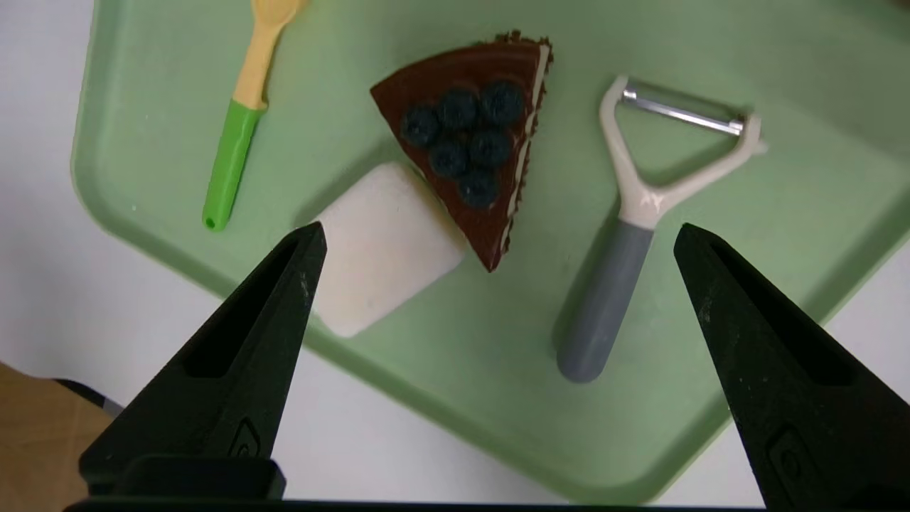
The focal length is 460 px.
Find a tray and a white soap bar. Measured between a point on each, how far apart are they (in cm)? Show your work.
Tray: at (804, 57), depth ≈ 18.3 cm
White soap bar: at (393, 237), depth ≈ 21.5 cm
Difference across the image ≈ 18.3 cm
Depth difference = 21.5 - 18.3 = 3.2 cm
Straight-line distance = √(difference across the image² + depth difference²) = √(18.3² + 3.2²) = 18.6 cm
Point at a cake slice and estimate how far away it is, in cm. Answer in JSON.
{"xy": [456, 102], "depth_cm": 16.9}
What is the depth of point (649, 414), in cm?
24.5
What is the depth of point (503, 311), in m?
0.245
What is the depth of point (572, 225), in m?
0.223
